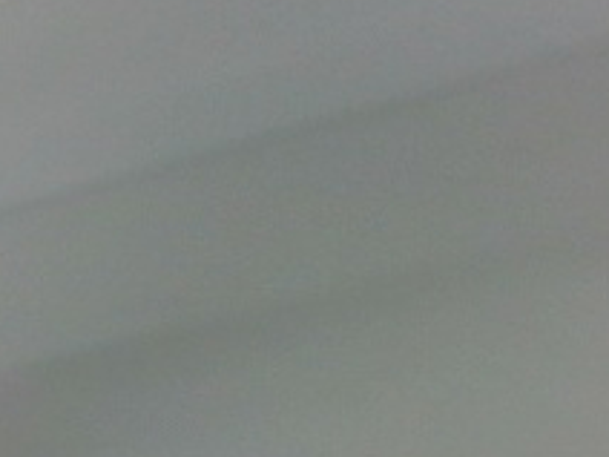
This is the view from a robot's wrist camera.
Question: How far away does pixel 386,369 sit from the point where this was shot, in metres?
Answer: Depth: 0.434 metres.

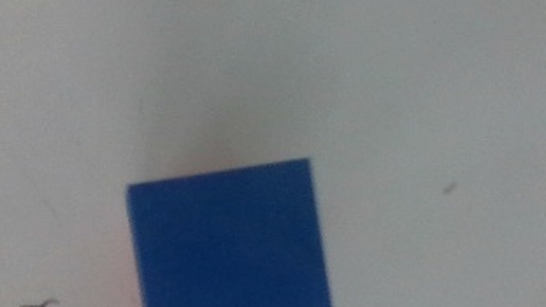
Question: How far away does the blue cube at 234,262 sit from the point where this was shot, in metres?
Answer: Depth: 0.212 metres.

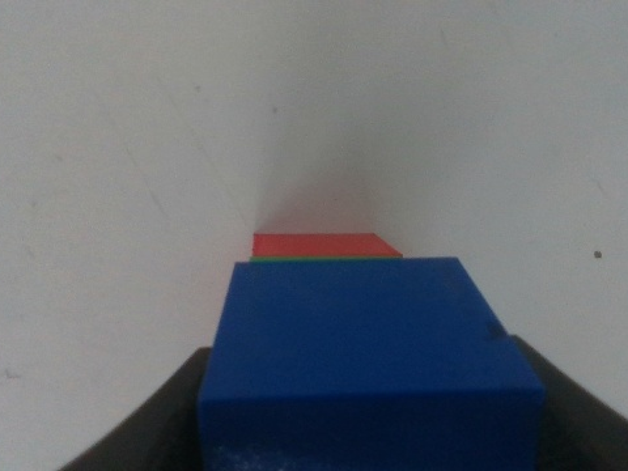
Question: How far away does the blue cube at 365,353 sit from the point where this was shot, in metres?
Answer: Depth: 0.105 metres.

